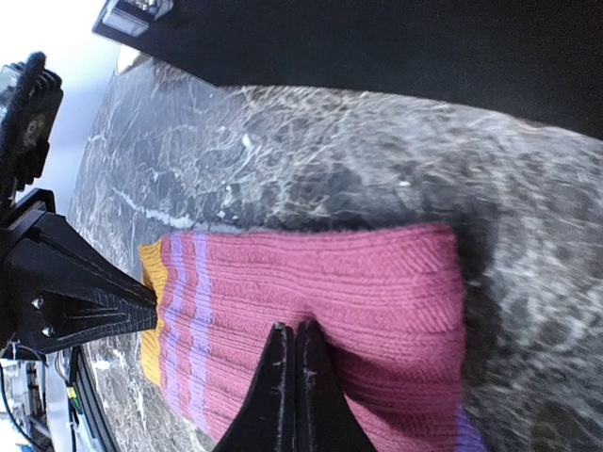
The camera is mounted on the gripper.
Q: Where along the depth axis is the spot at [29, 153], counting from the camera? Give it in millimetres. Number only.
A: 107
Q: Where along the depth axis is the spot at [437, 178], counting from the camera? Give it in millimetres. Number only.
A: 78
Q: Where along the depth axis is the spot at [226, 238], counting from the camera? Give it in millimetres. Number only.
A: 111
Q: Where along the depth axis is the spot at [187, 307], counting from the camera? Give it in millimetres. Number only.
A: 127
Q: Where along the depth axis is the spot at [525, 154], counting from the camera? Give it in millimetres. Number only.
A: 63
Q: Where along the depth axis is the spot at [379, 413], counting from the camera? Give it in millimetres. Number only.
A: 70
